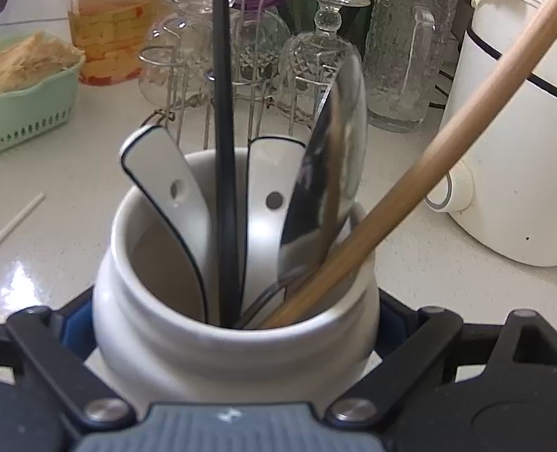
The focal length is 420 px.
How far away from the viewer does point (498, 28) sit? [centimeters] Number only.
22.0
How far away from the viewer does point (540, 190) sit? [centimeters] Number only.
24.1
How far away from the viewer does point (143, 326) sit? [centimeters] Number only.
7.7
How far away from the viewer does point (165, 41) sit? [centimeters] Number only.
29.5
